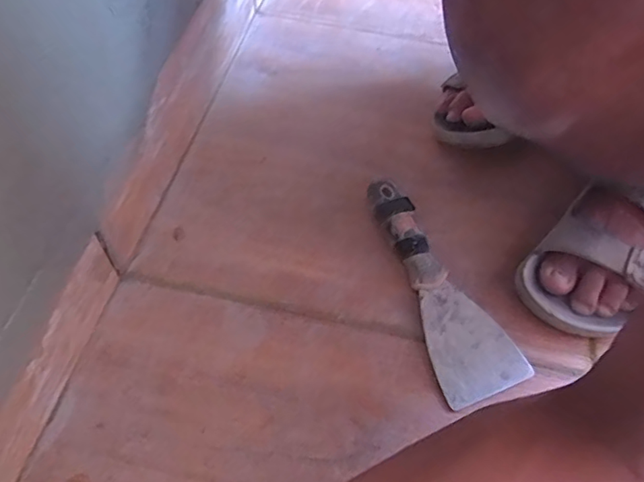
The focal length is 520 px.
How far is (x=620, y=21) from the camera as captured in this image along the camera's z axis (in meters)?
0.164

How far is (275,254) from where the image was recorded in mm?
454

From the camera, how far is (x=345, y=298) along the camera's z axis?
1.412 ft

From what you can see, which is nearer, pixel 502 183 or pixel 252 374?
pixel 252 374

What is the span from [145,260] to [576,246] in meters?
0.360

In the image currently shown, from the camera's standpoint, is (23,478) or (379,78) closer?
(23,478)

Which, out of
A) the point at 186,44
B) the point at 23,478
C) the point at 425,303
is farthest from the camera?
the point at 186,44

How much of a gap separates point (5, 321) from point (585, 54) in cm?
31.7

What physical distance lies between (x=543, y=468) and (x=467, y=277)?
0.232 m

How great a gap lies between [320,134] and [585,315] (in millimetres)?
295

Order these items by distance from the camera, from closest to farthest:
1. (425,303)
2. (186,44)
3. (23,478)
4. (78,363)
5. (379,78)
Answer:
(23,478), (78,363), (425,303), (186,44), (379,78)

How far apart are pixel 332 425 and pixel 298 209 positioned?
0.196 m

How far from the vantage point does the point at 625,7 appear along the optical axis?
0.161 meters

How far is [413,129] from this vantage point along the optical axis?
551 mm

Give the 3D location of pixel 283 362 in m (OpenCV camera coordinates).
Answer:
(-0.029, 0.092, 0.399)

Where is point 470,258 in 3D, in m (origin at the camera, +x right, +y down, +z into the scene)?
(0.130, 0.016, 0.461)

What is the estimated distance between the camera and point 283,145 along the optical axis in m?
0.524

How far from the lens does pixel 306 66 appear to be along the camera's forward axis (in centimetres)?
60.3

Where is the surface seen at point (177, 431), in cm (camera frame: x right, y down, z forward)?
(-10.0, 13.3, 36.5)

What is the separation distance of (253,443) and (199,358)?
0.253 ft

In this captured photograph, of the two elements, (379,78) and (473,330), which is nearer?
(473,330)

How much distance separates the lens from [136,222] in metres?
0.441

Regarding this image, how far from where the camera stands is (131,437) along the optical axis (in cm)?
36.0
